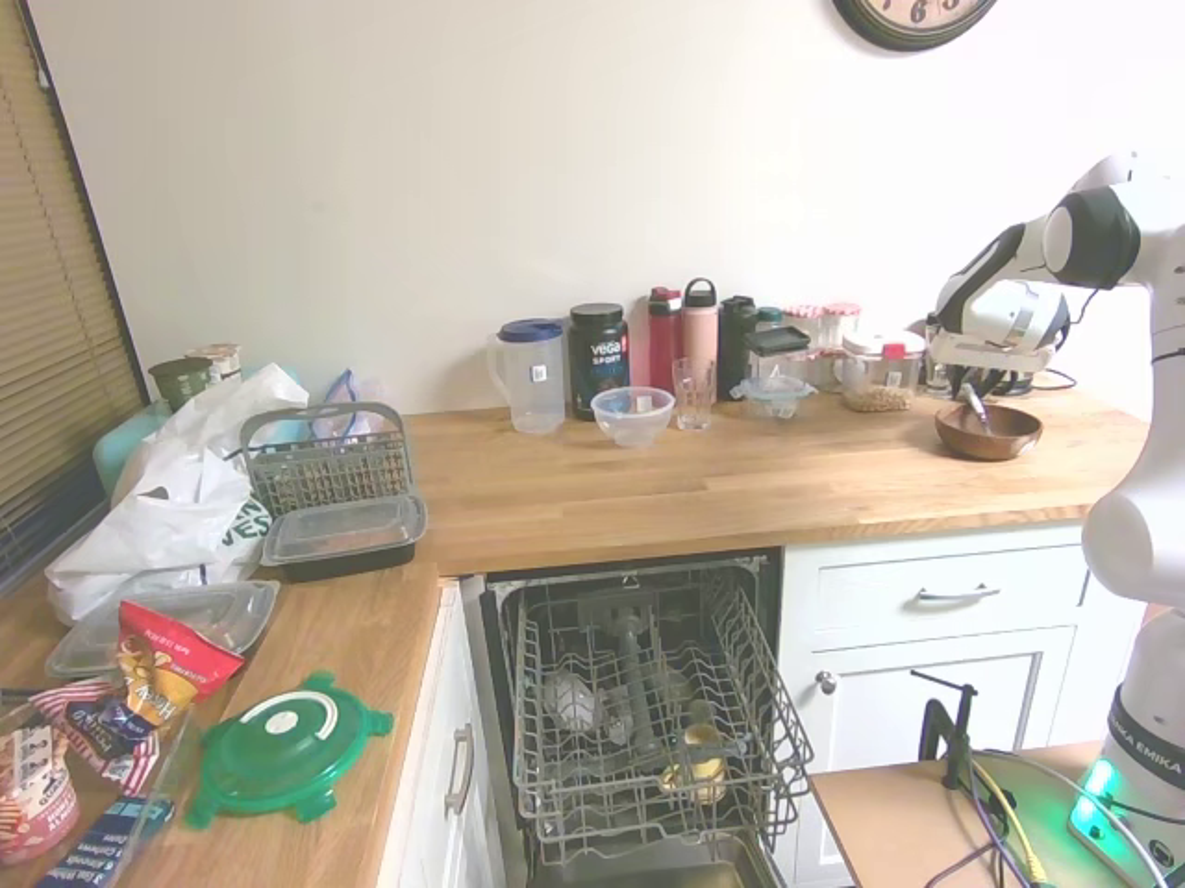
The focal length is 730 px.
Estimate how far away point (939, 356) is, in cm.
130.9
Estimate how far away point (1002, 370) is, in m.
1.319
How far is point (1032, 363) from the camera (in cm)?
128.6
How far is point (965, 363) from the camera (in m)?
1.312
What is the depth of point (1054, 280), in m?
0.945
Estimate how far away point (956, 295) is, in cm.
110.0
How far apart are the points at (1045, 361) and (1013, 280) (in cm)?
36.6
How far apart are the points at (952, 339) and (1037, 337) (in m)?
0.181
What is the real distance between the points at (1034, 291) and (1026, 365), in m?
0.233
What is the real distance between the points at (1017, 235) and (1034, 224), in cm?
2.2
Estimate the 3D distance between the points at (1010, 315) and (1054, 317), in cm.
5.9
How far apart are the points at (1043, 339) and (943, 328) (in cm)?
13.8
